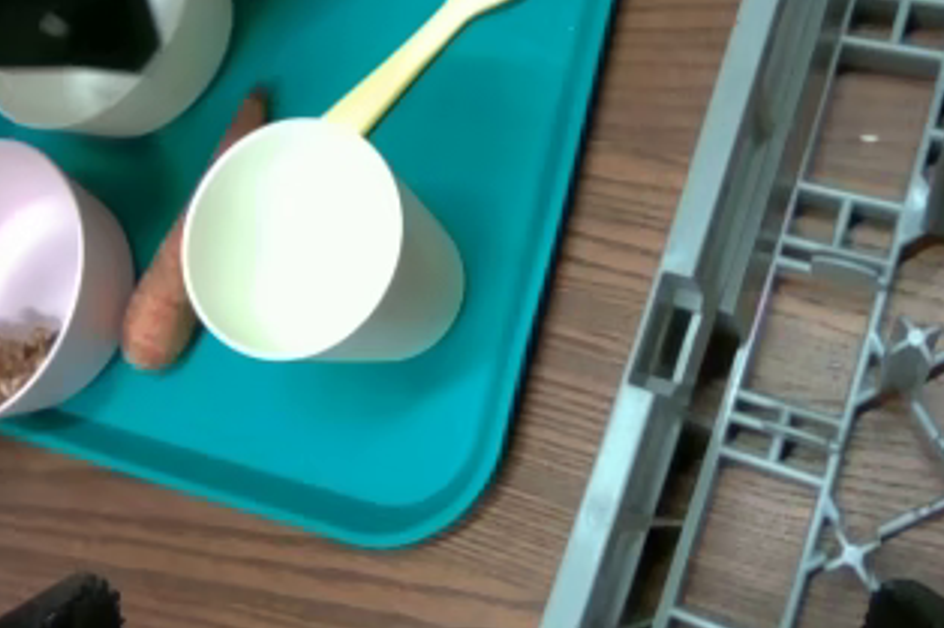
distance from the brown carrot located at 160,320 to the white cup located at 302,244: 109 millimeters.
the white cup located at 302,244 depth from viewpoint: 305 millimeters.
